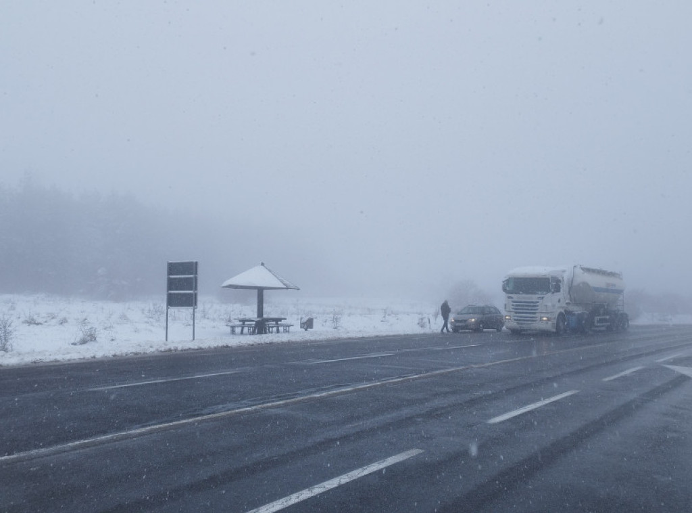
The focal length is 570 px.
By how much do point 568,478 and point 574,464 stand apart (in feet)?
1.66

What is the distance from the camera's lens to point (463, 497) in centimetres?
477

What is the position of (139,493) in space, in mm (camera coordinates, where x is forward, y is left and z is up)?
(4762, 1722, -1970)

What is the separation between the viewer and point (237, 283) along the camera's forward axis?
25.1m

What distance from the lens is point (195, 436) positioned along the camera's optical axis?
265 inches

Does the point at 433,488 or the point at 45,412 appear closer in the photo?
the point at 433,488

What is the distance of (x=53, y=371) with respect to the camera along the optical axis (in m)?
13.1

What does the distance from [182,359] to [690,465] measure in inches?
503

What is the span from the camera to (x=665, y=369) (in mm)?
14602

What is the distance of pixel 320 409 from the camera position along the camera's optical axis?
849cm

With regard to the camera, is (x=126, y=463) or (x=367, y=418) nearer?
(x=126, y=463)

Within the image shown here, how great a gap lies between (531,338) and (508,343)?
5032 mm

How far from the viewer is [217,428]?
23.4 feet

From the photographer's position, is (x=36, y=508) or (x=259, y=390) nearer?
(x=36, y=508)

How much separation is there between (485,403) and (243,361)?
7.81 meters

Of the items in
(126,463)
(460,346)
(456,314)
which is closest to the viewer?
(126,463)

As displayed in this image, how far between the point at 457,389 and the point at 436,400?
1.39 metres

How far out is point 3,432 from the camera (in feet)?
22.5

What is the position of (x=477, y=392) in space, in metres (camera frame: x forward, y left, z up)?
(10.16, -2.34, -2.42)

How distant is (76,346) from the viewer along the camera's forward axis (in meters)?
18.9

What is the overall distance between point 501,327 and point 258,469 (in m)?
31.3

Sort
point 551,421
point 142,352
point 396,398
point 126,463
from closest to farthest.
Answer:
point 126,463, point 551,421, point 396,398, point 142,352

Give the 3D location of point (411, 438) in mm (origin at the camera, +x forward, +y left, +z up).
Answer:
(6746, -770, -2144)
